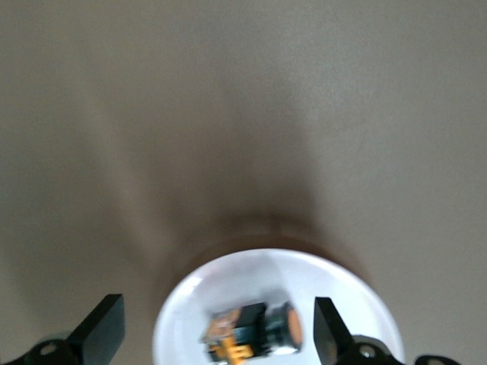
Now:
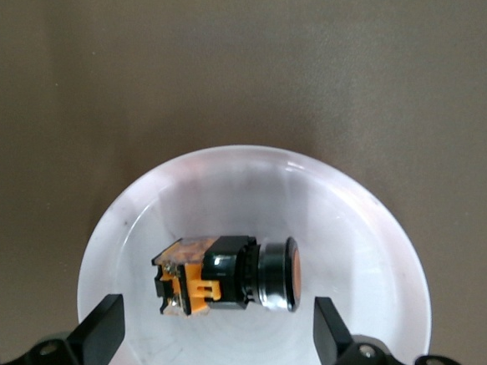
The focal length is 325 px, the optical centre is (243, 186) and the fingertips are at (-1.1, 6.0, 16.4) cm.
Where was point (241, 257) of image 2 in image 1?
[258, 323]
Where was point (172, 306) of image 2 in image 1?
out of view
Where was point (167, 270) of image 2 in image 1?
[210, 344]
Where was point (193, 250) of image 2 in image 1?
[224, 324]
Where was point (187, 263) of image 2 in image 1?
[222, 338]
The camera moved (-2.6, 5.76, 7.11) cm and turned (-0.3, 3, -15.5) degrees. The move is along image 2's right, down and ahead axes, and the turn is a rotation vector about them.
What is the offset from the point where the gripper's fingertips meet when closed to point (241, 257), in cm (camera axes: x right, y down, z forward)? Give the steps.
Same point in image 1: (258, 323)
Lens distortion: small
Corrected for the turn = (258, 323) rotated by (0.3, -3, 15.5) degrees = (204, 318)
Shift in y = 318 - 257 = 61 px
Pixels from centre = 318 - 186 = 132 px
Depth = (focal length * move down - pixels from centre * move ahead) / shift = (325 * 5.76 - 132 * 7.11) / 61 = (1872 - 938.52) / 61 = 933.48 / 61 = 15.3 cm
Right of the camera = (x - centre x) * depth / focal length = (241 - 243) * 15.3 / 325 = -0.1 cm
Down from the camera = (y - centre y) * depth / focal length = (257 - 186) * 15.3 / 325 = 3.3 cm
Offset = (right, down, depth) - fingertips = (-0.1, 3.3, 15.3) - (-1.1, 6.0, 16.4) = (1.0, -2.7, -1.1) cm
If I closed now, would that point be between the fingertips? no
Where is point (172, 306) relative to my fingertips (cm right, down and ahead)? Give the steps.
Same point in image 1: out of view, so can't triangulate
Estimated depth ≈ 15.2 cm
Right of the camera = (x - centre x) * depth / focal length = (172 - 243) * 15.2 / 325 = -3.3 cm
Down from the camera = (y - centre y) * depth / focal length = (306 - 186) * 15.2 / 325 = 5.6 cm
Offset = (right, down, depth) - fingertips = (-3.3, 5.6, 15.2) - (-1.1, 6.0, 16.4) = (-2.2, -0.4, -1.2) cm
If I closed now, would that point be between the fingertips? maybe
